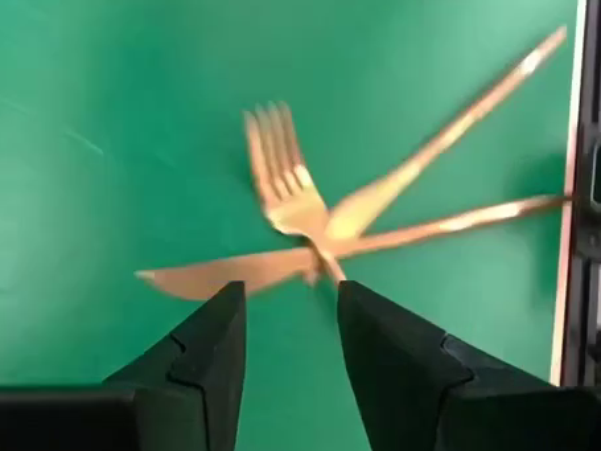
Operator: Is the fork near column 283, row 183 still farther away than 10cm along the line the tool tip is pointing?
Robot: No
